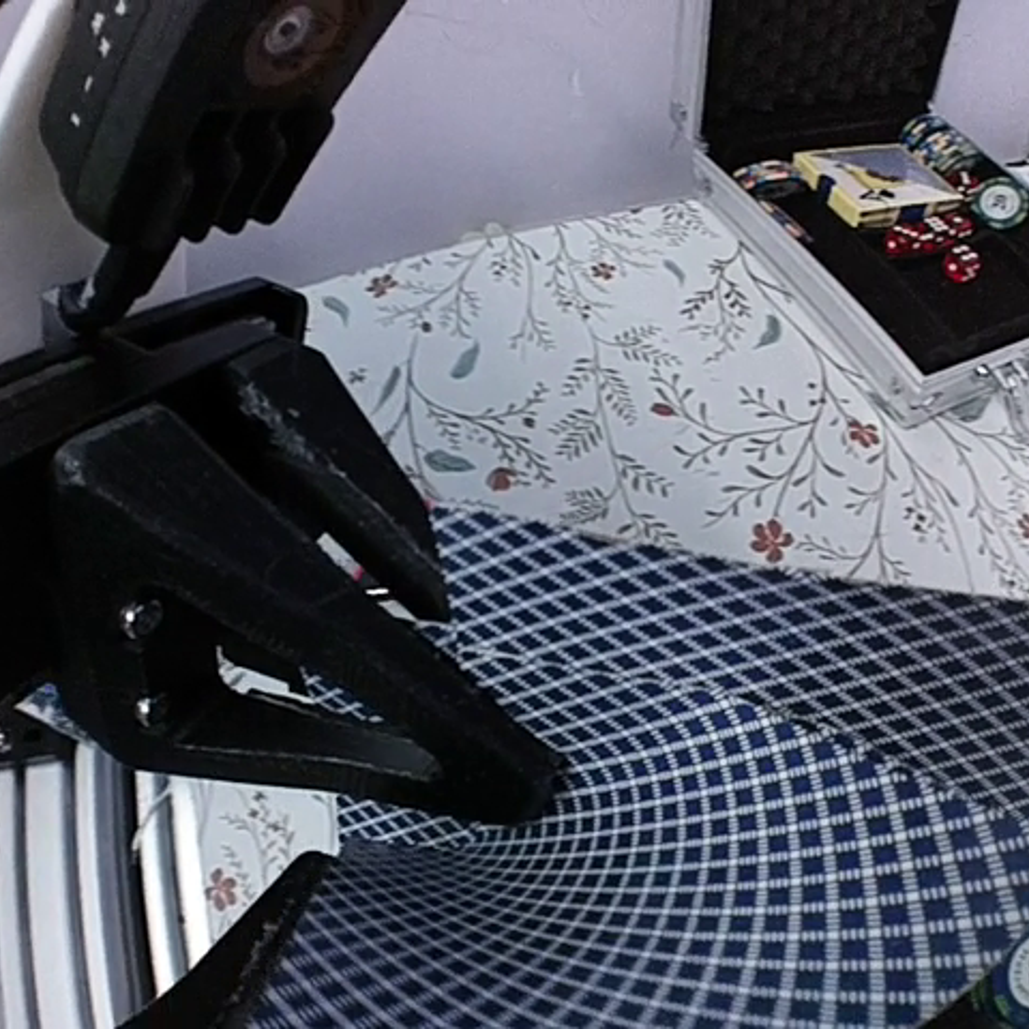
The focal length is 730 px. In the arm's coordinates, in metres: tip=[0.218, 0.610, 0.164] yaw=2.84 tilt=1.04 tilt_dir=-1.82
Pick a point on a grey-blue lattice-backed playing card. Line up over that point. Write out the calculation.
Grey-blue lattice-backed playing card: at (1000, 697)
Spot straight below the gripper: (583, 919)
Gap right in the picture ≈ 0.055 m
Gap up in the picture ≈ 0.010 m
Picture right, in the arm's axes = (cos(yaw), sin(yaw)) = (cos(2.84), sin(2.84)) = (-0.955, 0.297)
Picture up, in the arm's axes = (-sin(yaw), cos(yaw)) = (-0.297, -0.955)
Move = gap right × picture right + gap up × picture up = 0.055 × (-0.955, 0.297) + 0.010 × (-0.297, -0.955) = (-0.055, 0.007) m
Target = tip + move = (0.218, 0.610) + (-0.055, 0.007) = (0.163, 0.617) m
Distance to move = √((-0.055)² + 0.007²) = 0.055 m
Lined up before moving (within 0.02 m)? 0.055 ≥ 0.02, so no
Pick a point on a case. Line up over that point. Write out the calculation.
Case: at (779, 76)
Spot straight below the gripper: (583, 919)
Gap right in the picture ≈ 0.151 m
Gap up in the picture ≈ 0.409 m
Picture right, in the arm's axes = (cos(yaw), sin(yaw)) = (cos(2.84), sin(2.84)) = (-0.955, 0.297)
Picture up, in the arm's axes = (-sin(yaw), cos(yaw)) = (-0.297, -0.955)
Move = gap right × picture right + gap up × picture up = 0.151 × (-0.955, 0.297) + 0.409 × (-0.297, -0.955) = (-0.266, -0.346) m
Target = tip + move = (0.218, 0.610) + (-0.266, -0.346) = (-0.048, 0.264) m
Distance to move = √((-0.266)² + (-0.346)²) = 0.436 m
Lined up before moving (within 0.02 m)? 0.436 ≥ 0.02, so no
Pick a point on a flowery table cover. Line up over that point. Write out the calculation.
Flowery table cover: at (614, 376)
Spot straight below the gripper: (583, 919)
Gap right in the picture ≈ 0.027 m
Gap up in the picture ≈ 0.232 m
Picture right, in the arm's axes = (cos(yaw), sin(yaw)) = (cos(2.84), sin(2.84)) = (-0.955, 0.297)
Picture up, in the arm's axes = (-sin(yaw), cos(yaw)) = (-0.297, -0.955)
Move = gap right × picture right + gap up × picture up = 0.027 × (-0.955, 0.297) + 0.232 × (-0.297, -0.955) = (-0.095, -0.214) m
Target = tip + move = (0.218, 0.610) + (-0.095, -0.214) = (0.123, 0.396) m
Distance to move = √((-0.095)² + (-0.214)²) = 0.234 m
Lined up before moving (within 0.02 m)? 0.234 ≥ 0.02, so no
